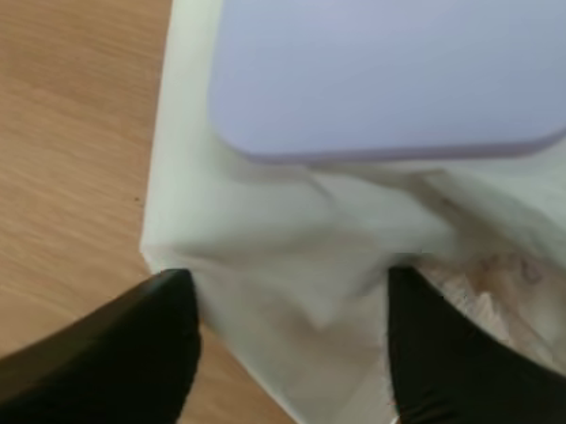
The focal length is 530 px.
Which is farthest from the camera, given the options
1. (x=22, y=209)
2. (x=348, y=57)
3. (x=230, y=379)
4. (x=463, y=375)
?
(x=22, y=209)

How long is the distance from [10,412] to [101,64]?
0.521 ft

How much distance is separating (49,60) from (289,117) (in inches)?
5.82

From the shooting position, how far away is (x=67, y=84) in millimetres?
206

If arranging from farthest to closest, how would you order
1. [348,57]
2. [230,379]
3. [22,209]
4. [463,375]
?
[22,209]
[230,379]
[348,57]
[463,375]

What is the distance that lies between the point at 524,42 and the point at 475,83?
0.011 meters

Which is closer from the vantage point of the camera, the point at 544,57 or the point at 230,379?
the point at 544,57

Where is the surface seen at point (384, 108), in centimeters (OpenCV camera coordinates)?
(1.9, -2.0, 9.7)

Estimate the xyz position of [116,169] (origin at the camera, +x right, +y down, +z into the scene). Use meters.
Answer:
(-0.057, -0.015, 0.190)

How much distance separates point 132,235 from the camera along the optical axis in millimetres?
181

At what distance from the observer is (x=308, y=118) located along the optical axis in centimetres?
10.0

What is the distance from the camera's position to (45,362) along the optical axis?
0.287 ft

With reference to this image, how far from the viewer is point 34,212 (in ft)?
0.625

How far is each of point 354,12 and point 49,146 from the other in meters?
0.139

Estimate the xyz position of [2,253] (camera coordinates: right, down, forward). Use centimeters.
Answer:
(-9.3, 1.4, 18.8)

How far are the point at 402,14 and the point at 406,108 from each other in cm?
1.8

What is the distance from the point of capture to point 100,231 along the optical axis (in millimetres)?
184

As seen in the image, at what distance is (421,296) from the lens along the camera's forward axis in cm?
11.0

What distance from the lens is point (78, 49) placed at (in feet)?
0.689

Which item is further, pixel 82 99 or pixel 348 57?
pixel 82 99

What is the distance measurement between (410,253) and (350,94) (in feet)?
0.127

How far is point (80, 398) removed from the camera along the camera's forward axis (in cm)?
8.7

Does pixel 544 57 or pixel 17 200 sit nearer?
pixel 544 57
